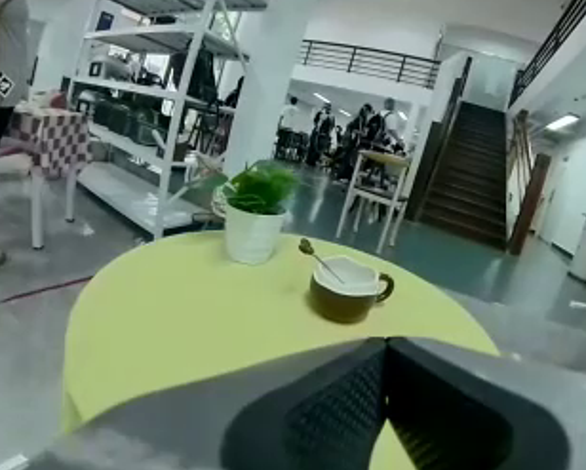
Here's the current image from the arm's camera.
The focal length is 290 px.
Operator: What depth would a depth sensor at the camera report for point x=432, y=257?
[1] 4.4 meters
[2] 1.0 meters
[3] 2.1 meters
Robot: 3
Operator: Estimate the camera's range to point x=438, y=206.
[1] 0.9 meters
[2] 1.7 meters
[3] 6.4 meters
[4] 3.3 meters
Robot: 4
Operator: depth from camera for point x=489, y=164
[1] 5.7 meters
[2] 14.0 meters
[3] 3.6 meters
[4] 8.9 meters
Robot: 3
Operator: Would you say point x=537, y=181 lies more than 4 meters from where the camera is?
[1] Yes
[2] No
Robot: 2
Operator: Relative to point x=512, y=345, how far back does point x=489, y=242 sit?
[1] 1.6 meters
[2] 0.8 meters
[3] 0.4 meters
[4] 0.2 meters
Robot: 1
